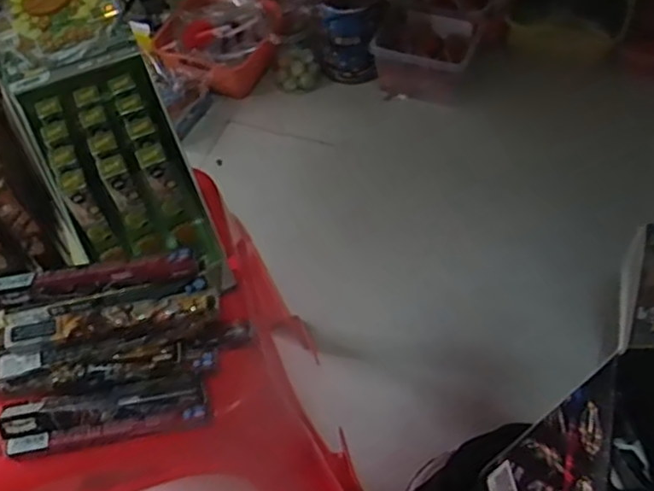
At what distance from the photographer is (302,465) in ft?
2.173

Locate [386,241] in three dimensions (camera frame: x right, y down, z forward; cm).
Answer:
(11.1, -0.8, 124.6)

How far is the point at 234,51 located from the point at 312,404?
74.6 centimetres

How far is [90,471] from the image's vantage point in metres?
0.547

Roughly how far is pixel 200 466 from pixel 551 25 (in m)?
1.176

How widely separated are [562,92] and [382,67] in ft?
1.370

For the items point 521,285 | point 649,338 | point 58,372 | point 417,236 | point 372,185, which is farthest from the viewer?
point 372,185

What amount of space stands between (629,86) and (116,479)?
4.447 feet

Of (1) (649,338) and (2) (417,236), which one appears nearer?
(1) (649,338)

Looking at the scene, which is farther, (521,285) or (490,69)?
(490,69)

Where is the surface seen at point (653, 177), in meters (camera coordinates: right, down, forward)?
(0.706, -0.148, 1.425)

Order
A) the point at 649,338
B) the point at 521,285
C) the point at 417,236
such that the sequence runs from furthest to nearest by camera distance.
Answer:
the point at 417,236 → the point at 521,285 → the point at 649,338

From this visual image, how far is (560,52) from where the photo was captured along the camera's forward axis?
139.2 centimetres

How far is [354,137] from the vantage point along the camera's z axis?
1.405 metres

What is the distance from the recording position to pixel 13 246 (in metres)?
0.514

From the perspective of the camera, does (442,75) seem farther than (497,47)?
No

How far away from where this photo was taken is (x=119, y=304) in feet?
1.667

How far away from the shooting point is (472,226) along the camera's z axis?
1237mm

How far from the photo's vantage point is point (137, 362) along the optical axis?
0.535m

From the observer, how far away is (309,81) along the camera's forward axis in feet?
4.783

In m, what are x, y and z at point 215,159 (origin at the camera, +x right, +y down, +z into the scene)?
(-0.217, -0.168, 1.314)

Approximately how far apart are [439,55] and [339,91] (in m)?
0.224

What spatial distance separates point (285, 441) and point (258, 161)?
772mm
